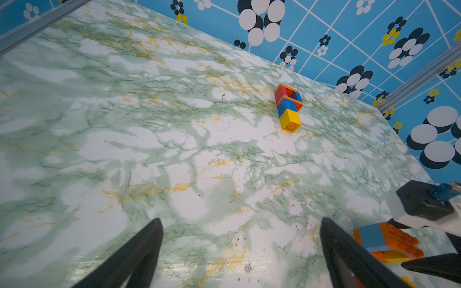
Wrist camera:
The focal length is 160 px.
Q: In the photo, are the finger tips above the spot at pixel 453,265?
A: Yes.
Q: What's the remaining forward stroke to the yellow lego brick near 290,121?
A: Something like 27.9 cm.
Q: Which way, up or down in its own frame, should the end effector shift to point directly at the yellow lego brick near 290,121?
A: Shift down.
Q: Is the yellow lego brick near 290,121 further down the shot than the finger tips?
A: No.
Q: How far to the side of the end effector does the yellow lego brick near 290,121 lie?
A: It's 12.0 cm right.
